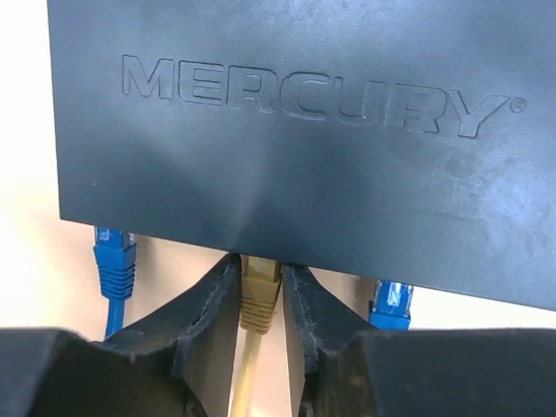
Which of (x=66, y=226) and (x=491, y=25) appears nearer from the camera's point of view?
(x=491, y=25)

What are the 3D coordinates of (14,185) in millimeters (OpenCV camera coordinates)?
(-115, -10, 172)

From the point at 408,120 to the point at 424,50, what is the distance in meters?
0.016

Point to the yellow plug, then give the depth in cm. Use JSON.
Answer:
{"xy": [259, 305], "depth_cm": 13.4}

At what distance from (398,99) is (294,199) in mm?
37

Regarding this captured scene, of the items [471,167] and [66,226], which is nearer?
[471,167]

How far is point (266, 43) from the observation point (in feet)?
0.325

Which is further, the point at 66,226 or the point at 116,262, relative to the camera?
the point at 66,226

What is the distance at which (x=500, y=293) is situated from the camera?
107 millimetres

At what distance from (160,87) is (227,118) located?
0.020m

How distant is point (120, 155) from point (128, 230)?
0.077ft

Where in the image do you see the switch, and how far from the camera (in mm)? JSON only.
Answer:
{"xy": [304, 113], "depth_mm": 103}

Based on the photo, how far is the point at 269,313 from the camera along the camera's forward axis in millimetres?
134

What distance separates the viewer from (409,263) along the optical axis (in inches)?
4.33

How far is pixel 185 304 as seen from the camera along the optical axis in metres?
0.093

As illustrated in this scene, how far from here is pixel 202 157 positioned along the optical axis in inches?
4.41

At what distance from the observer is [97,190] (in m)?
0.121

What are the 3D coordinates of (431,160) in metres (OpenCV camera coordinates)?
(0.039, -0.012, 0.101)

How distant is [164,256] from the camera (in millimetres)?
164
